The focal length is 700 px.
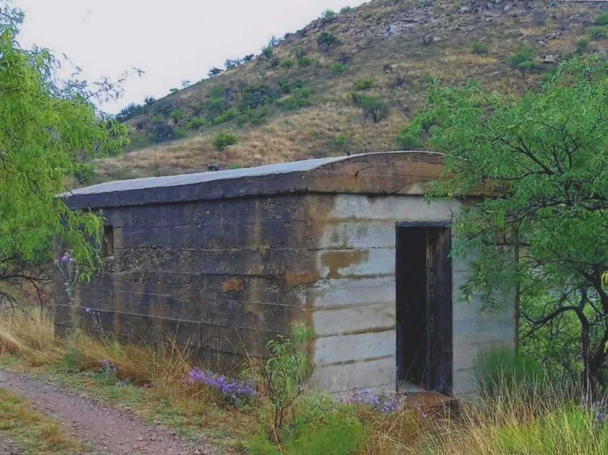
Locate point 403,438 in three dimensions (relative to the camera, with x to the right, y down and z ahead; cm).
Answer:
(83, 176, 588)

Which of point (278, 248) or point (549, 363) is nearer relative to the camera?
point (278, 248)

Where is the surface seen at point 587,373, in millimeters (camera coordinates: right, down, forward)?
(2981, 1532, 7402)

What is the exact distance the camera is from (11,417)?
246 inches

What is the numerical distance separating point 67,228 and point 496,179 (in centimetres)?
397

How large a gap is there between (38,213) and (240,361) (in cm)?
268

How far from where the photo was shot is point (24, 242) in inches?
335

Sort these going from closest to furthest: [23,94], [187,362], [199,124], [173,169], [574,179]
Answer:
1. [23,94]
2. [574,179]
3. [187,362]
4. [173,169]
5. [199,124]

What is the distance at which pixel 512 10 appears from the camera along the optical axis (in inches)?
1836

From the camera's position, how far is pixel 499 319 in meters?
8.02

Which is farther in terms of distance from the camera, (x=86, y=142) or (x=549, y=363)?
(x=549, y=363)

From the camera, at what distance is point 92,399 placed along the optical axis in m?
7.13

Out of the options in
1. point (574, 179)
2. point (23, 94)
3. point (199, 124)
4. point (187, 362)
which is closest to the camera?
point (23, 94)

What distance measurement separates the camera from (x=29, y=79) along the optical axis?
489 cm

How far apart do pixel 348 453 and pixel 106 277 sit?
5.03 meters

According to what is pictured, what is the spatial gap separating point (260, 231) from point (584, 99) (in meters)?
3.15

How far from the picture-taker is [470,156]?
638cm

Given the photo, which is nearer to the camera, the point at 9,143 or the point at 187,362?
the point at 9,143

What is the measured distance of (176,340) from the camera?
25.9 feet

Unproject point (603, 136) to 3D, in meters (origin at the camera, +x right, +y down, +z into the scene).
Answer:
(2.36, -0.72, 5.54)

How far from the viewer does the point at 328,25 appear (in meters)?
55.0

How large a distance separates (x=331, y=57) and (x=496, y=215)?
4354 cm

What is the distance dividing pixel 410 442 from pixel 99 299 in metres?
4.94
